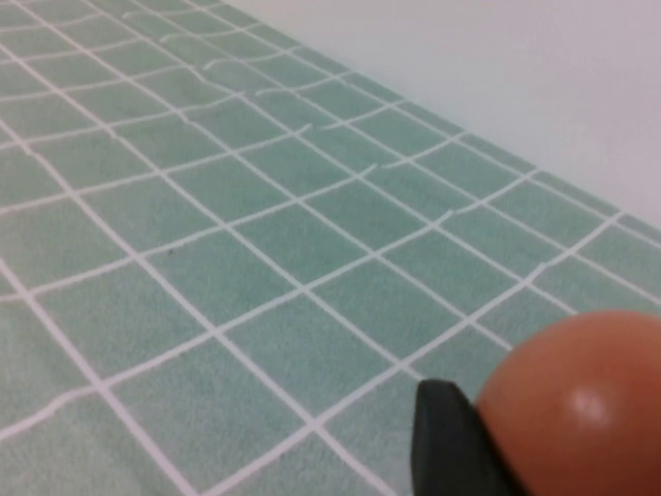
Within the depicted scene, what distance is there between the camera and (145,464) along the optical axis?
0.547 ft

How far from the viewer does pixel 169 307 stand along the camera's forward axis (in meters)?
0.215

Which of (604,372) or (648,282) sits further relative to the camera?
(648,282)

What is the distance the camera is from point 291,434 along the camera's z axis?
0.597ft

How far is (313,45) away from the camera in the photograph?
437 mm

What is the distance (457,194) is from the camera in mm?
307

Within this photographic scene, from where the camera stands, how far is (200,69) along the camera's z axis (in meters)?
0.378

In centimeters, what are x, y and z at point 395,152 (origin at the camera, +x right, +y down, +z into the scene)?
(3.9, -5.5, 33.4)

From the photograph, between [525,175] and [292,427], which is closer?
[292,427]

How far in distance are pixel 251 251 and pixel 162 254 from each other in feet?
0.112

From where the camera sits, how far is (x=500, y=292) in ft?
0.820

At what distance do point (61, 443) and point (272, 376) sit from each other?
63mm

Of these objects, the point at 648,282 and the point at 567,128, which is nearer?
the point at 648,282

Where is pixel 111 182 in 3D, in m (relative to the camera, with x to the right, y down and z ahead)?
(-0.091, -0.031, 0.270)

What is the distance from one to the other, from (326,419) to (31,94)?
9.44 inches

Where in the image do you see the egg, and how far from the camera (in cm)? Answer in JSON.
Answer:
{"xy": [580, 412], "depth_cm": 10.0}

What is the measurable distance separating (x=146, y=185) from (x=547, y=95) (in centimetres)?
21.5

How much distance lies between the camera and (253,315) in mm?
219
